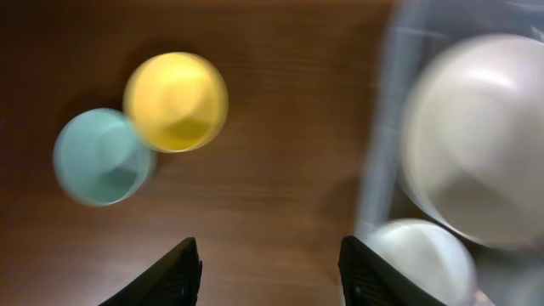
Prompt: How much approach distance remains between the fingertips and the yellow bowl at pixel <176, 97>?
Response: Approx. 30.4 centimetres.

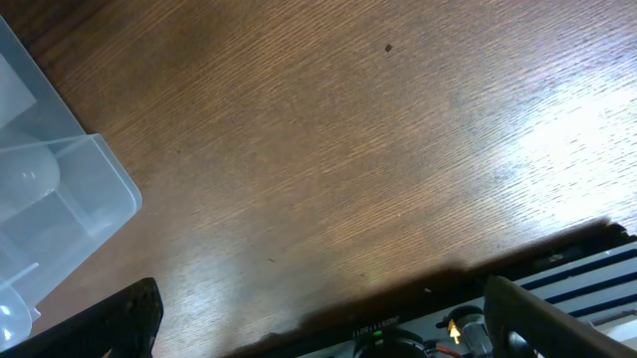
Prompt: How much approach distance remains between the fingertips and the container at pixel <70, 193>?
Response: Approx. 18.5 centimetres.

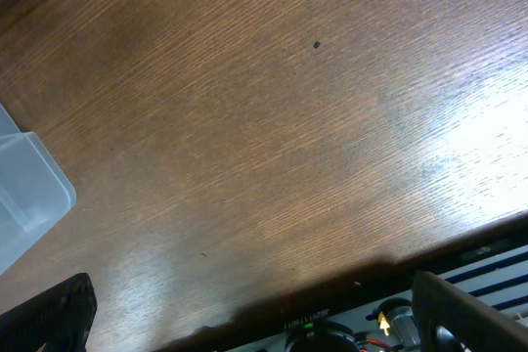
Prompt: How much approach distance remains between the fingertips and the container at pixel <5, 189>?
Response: Approx. 18.4 centimetres.

